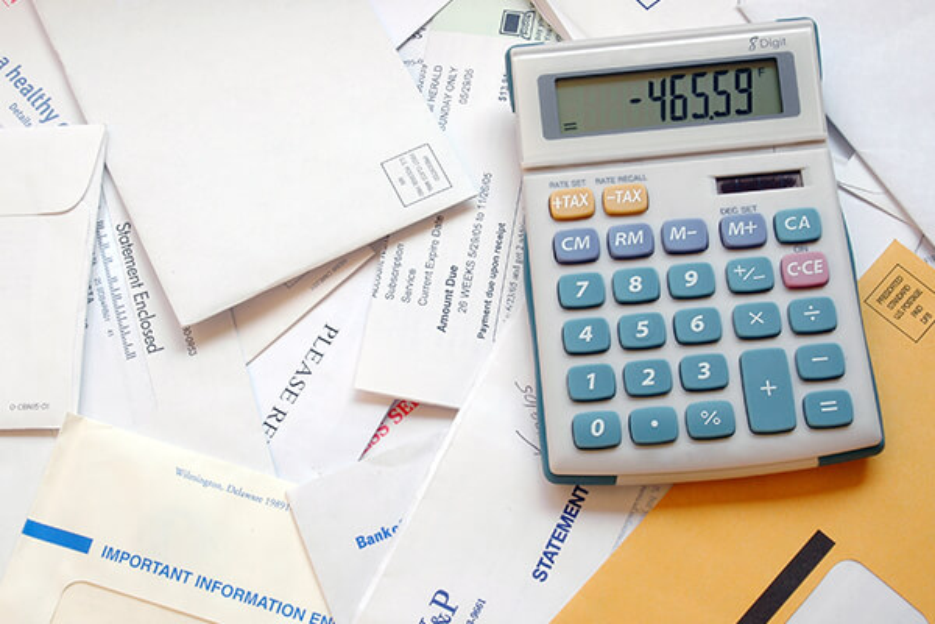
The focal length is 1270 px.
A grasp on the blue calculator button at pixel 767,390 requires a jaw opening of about 18 mm.
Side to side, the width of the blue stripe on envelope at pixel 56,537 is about 6 mm.
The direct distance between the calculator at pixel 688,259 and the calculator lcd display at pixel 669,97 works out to 64 mm.
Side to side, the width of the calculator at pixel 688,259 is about 122 mm.
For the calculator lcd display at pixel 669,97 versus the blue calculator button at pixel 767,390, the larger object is the calculator lcd display.
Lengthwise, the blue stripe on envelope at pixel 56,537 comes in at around 28 mm.
